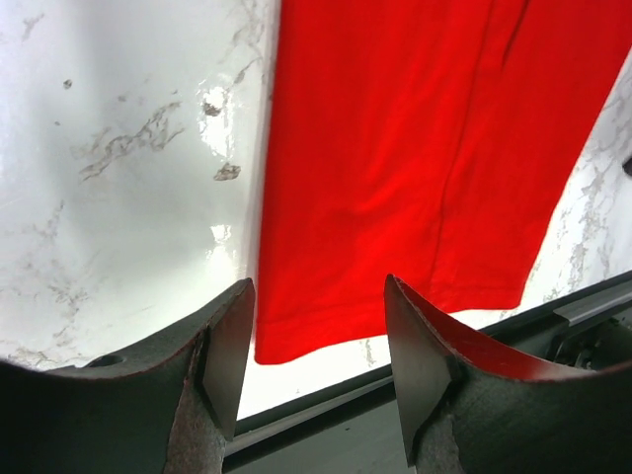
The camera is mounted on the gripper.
(1) Could you say whether the red cloth at 433,120 or the small grey fleck at 229,172 is closer to the end effector tips?
Solution: the small grey fleck
